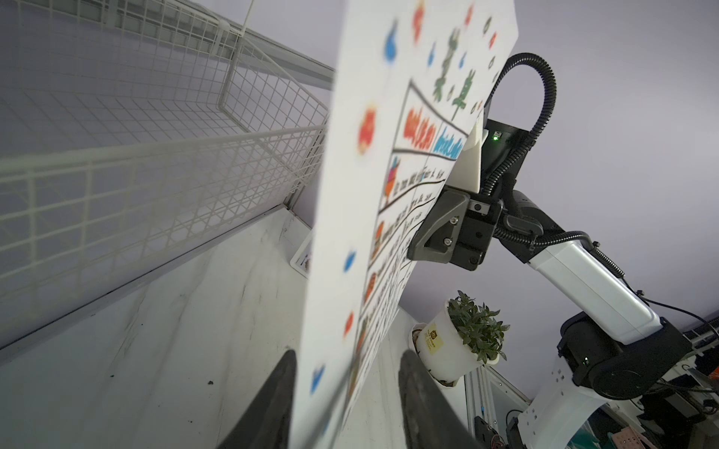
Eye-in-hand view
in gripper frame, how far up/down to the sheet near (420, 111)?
8.2 cm up
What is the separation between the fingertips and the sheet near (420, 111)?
8.6 cm
